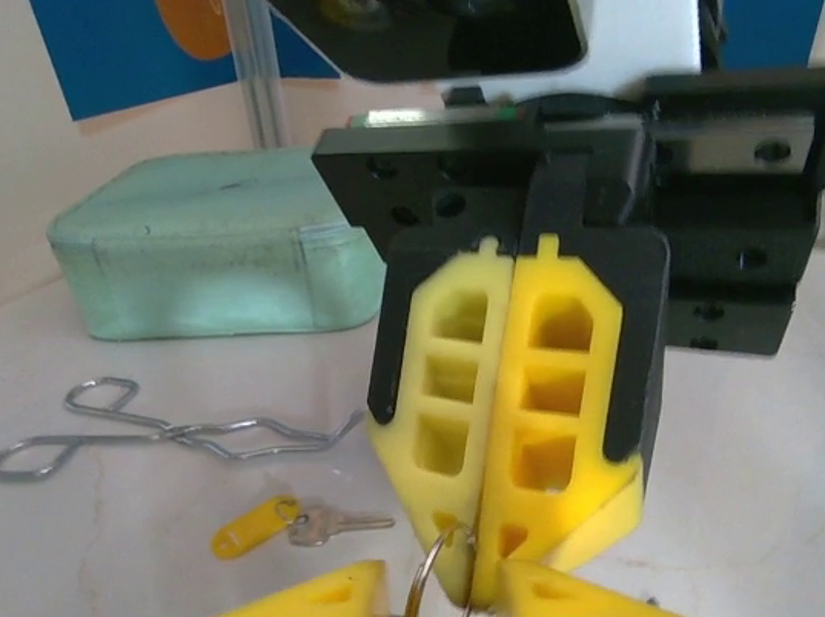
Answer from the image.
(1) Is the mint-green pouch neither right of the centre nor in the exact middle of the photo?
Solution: yes
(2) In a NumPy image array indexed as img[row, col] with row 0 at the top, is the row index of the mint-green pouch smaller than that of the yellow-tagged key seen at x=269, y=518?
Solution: yes
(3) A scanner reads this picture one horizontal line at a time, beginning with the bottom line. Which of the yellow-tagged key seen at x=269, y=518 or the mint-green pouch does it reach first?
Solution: the yellow-tagged key
